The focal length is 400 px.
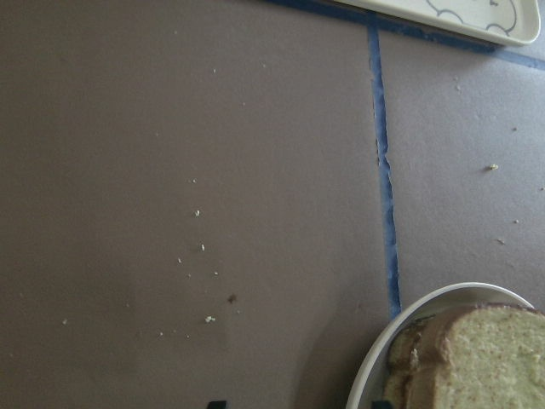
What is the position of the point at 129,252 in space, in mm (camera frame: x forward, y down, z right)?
(202, 23, -73)

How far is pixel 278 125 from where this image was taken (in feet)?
0.811

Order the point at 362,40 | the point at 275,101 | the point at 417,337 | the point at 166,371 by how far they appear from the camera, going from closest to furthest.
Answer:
1. the point at 166,371
2. the point at 417,337
3. the point at 275,101
4. the point at 362,40

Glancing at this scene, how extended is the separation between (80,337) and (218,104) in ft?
0.471

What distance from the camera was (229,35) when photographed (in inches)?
9.59

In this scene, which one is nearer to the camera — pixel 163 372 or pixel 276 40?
pixel 163 372

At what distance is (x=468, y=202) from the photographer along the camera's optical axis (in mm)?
301

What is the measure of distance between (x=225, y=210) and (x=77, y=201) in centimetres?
7.6

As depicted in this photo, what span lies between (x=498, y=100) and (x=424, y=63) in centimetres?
8.1

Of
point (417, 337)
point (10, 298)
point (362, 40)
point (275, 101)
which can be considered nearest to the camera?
point (10, 298)

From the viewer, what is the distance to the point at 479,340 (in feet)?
0.674

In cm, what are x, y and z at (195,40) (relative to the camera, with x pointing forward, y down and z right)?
(23.4, -9.8, -4.6)

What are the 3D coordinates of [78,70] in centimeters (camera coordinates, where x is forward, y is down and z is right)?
(20.6, -7.1, -10.1)

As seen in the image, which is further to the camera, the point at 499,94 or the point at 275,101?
the point at 499,94

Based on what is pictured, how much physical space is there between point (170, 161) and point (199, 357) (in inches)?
4.16

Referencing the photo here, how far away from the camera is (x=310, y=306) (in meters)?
0.236

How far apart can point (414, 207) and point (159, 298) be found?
0.594 feet

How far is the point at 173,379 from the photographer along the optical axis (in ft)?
0.657

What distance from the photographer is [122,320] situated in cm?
19.5

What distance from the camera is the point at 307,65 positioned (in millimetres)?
263

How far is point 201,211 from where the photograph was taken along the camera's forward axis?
21.9 centimetres

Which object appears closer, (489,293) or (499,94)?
(489,293)

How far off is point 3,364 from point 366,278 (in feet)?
0.649
